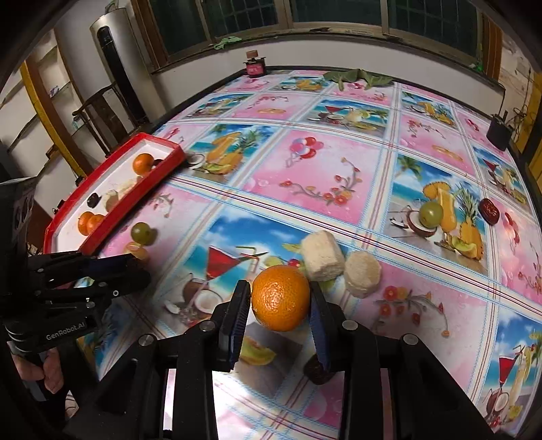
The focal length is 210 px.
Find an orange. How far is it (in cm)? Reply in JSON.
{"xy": [281, 292], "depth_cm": 10.3}
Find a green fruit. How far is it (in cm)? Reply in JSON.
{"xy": [432, 213], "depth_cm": 14.4}
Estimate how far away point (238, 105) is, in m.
0.365
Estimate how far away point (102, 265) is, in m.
0.138
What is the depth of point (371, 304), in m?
0.133
